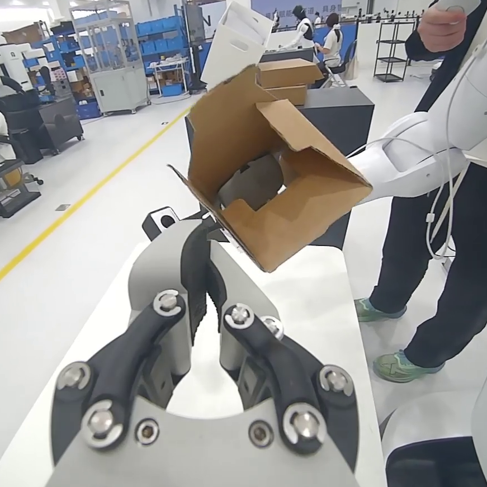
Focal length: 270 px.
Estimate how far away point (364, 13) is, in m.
5.27
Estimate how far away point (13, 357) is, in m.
1.34
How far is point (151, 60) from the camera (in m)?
5.97
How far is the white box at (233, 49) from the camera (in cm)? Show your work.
Actual size ≈ 19.5 cm
Edge pixels: (212, 42), (260, 58)
Apparent size = √((260 − 212)² + (58 − 42)²) = 51 px
Depth = focal length × actual size ÷ apparent size = 270 × 19.5 ÷ 51 = 103.2 cm
